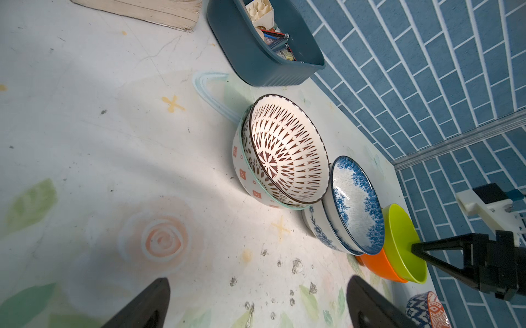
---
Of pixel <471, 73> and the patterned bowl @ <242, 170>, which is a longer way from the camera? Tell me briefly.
Pixel <471, 73> lies farther out.
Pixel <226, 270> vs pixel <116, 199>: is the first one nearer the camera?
No.
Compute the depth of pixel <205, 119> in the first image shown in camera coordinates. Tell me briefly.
Depth: 22.0cm.
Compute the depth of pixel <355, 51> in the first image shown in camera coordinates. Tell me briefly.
47.9cm from the camera.
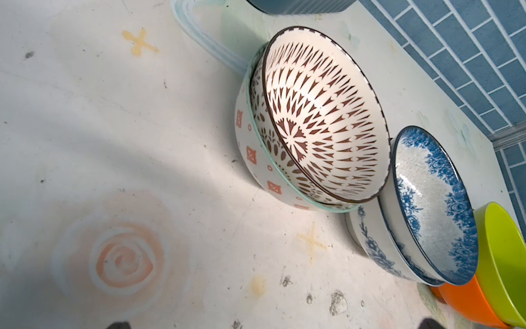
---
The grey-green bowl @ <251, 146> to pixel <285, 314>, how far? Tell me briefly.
I'd say 11.0cm.
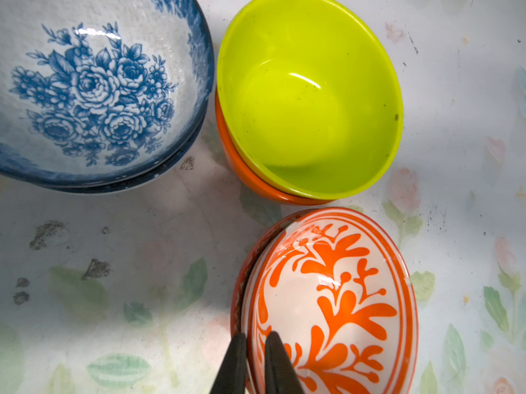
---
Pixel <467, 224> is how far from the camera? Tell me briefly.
Roughly 26.4cm.
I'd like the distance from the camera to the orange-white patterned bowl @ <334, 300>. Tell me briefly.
That's 14.9cm.
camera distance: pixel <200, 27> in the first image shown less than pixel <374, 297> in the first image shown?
No.
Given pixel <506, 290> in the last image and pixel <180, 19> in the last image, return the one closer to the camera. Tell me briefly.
It looks like pixel <180, 19> in the last image is nearer.
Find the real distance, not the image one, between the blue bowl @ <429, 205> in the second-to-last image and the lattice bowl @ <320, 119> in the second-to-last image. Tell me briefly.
It comes to 13.8cm.
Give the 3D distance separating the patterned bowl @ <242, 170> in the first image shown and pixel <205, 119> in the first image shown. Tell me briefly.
Around 8.8cm, point to point.
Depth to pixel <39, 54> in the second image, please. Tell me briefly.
I'd estimate 16.0cm.
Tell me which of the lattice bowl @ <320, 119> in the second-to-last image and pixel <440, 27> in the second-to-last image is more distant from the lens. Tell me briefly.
Pixel <440, 27> in the second-to-last image, by depth.
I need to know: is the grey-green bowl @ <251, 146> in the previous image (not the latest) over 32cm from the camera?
No.
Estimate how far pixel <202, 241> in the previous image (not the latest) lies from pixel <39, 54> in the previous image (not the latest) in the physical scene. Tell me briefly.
13.1cm or so.
